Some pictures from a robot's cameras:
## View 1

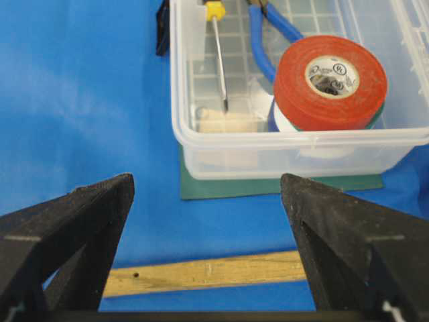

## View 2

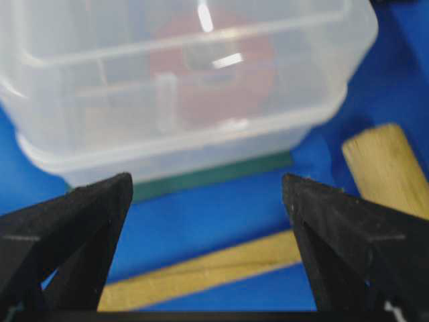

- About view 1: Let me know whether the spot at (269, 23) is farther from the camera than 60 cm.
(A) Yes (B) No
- (B) No
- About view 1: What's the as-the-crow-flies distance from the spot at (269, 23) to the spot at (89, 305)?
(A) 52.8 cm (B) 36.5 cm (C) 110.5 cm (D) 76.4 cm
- (B) 36.5 cm
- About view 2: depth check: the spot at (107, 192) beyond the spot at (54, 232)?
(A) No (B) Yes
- (B) Yes
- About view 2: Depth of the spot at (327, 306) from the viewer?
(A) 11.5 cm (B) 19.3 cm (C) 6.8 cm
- (A) 11.5 cm
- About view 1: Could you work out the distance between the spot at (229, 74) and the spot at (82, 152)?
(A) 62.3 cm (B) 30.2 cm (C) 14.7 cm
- (C) 14.7 cm
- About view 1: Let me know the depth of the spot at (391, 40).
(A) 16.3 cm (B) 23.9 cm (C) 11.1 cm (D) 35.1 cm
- (D) 35.1 cm
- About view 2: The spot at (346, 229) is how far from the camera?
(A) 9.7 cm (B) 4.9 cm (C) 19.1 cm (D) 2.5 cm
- (A) 9.7 cm
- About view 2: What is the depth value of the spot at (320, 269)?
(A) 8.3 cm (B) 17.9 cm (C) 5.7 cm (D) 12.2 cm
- (D) 12.2 cm
